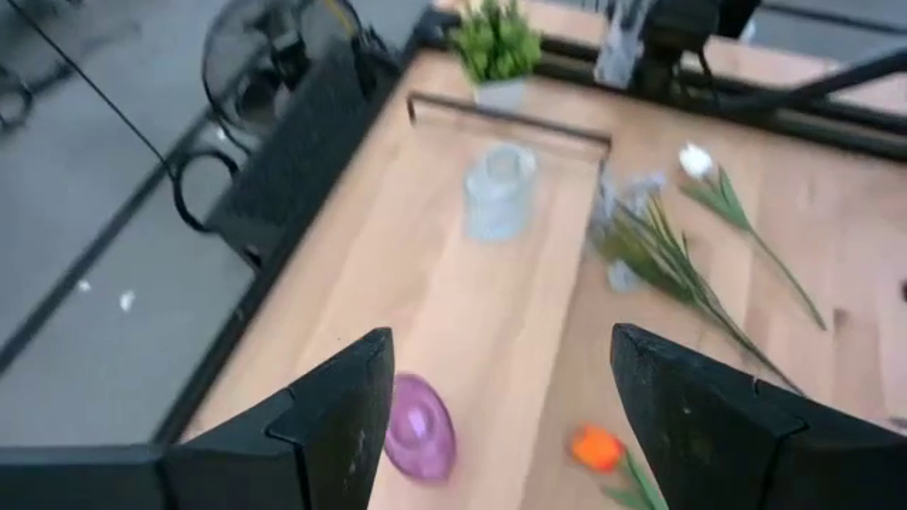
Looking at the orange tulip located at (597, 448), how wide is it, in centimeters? Just about 4.7 cm.
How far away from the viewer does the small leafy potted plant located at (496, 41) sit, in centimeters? About 56.9 cm.
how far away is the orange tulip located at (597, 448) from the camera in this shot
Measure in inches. The depth is 17.4 in.
